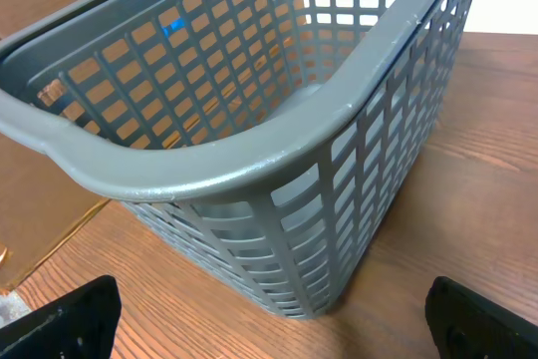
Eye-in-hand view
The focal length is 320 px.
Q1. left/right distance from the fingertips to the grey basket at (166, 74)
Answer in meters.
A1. left 0.119

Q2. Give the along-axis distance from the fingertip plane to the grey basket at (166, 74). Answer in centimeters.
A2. 31.6

